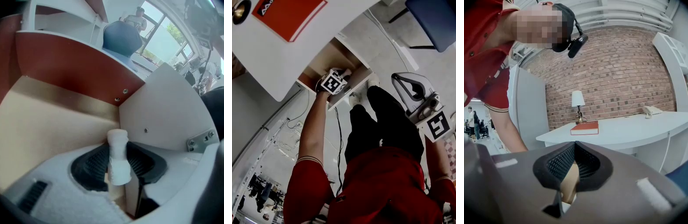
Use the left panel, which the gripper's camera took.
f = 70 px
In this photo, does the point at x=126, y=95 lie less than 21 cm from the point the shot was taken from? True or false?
True

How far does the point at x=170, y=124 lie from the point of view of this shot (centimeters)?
Roughly 7.2 cm

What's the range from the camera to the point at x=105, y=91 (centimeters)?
Roughly 14.7 cm

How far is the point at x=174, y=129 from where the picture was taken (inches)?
Roughly 2.5 in

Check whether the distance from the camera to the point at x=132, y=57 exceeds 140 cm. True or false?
True

